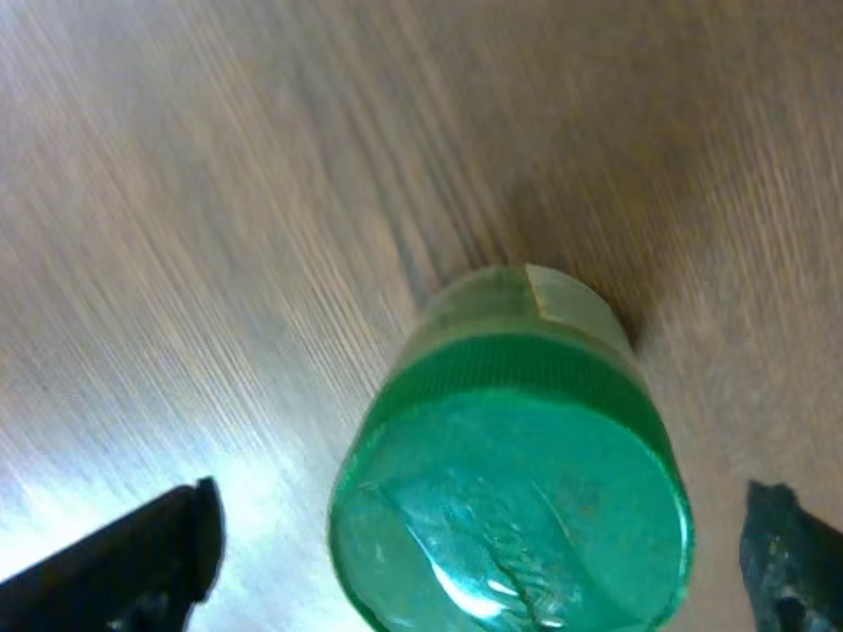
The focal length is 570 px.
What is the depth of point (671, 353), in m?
0.172
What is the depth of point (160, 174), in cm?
16.9
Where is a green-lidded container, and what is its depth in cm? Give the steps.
Pixel: (510, 520)
Edge pixels: (352, 448), (670, 448)
Apparent size = 670 - 352 = 318 px
Real size: about 5.4 cm
Distance from the camera = focal length * real size / apparent size = 570 * 5.4 / 318 = 9.7 cm
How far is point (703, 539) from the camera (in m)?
0.193
